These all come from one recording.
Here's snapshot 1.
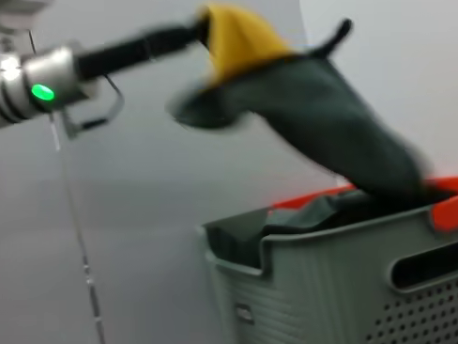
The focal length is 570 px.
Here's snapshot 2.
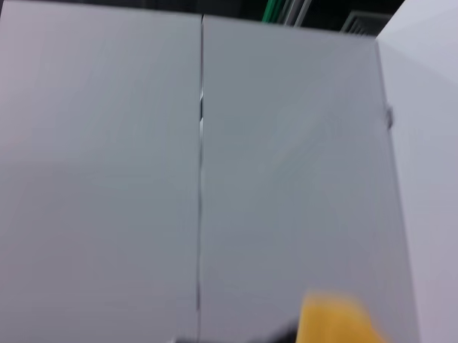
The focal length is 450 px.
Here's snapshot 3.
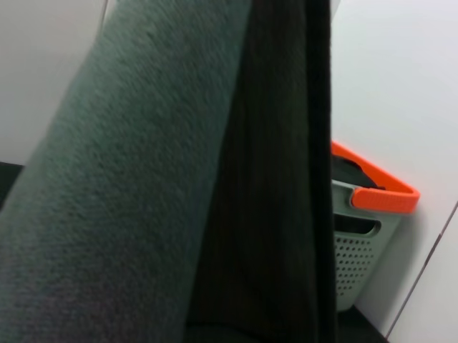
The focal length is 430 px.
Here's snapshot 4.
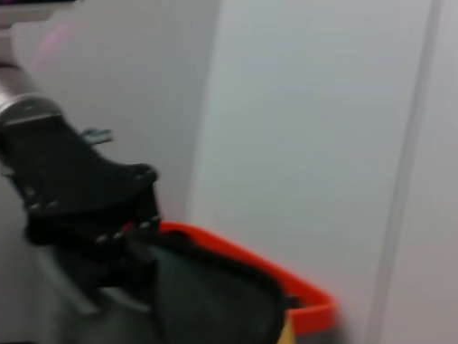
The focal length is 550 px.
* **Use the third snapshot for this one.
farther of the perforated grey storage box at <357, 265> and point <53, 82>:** point <53, 82>
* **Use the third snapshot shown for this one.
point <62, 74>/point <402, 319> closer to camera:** point <402, 319>
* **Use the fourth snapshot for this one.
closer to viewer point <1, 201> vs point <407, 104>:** point <407, 104>
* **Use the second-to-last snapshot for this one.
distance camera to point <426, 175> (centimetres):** 57.9
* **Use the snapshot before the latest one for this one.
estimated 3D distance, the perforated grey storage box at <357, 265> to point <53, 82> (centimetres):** 52.3
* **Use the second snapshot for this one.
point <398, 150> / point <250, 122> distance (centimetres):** 30.7
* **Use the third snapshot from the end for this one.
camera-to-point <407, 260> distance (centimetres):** 84.7
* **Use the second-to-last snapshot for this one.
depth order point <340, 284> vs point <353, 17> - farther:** point <353, 17>
